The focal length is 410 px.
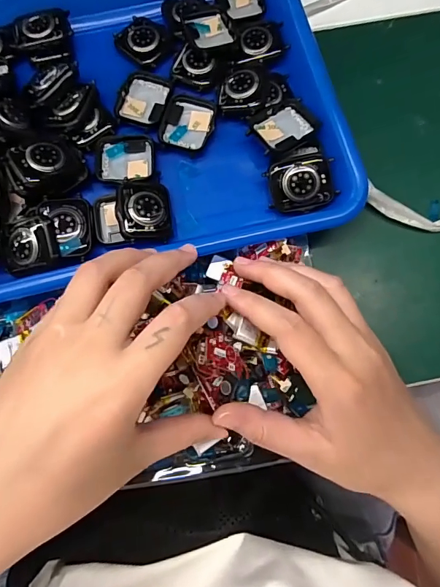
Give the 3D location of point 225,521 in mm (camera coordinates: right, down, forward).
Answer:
(3, 168, 328)

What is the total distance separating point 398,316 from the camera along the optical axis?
0.990 ft

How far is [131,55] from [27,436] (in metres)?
0.28

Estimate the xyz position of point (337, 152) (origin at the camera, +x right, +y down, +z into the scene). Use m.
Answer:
(0.080, -0.097, 0.278)

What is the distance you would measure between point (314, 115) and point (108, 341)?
21.4 centimetres

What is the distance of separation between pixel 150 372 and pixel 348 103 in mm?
422

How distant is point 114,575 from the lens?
1.130ft

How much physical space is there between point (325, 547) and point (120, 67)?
0.43 meters

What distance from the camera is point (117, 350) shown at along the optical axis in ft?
0.59

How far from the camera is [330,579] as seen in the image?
258 millimetres

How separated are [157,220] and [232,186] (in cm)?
6.1

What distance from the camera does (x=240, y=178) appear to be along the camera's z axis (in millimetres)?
288

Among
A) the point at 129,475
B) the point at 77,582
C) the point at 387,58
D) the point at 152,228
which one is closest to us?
the point at 129,475

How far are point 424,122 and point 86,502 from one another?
449mm

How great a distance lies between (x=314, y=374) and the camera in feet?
0.72

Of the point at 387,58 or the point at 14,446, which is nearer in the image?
the point at 14,446

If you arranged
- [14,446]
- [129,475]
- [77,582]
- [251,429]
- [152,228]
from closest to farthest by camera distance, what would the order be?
[14,446]
[129,475]
[251,429]
[152,228]
[77,582]

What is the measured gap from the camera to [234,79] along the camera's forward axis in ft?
0.94

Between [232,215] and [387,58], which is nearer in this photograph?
[232,215]

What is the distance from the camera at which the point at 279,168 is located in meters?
0.28

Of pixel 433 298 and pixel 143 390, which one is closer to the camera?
pixel 143 390

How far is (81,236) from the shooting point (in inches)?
10.40

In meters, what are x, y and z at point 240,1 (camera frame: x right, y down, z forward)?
(0.017, -0.241, 0.317)
